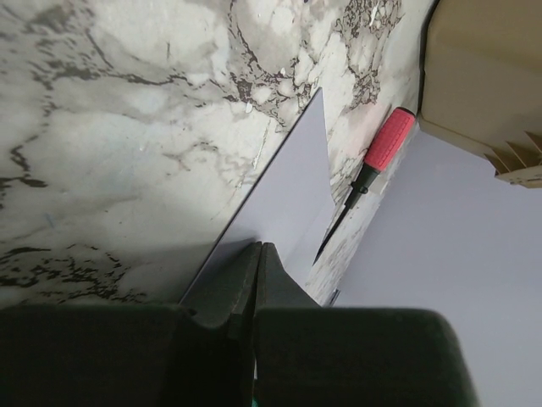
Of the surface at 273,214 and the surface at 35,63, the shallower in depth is the surface at 35,63.
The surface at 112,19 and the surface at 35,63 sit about 0.013 m from each other.
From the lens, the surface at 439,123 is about 0.503 m away.
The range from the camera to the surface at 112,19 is 0.050 m.
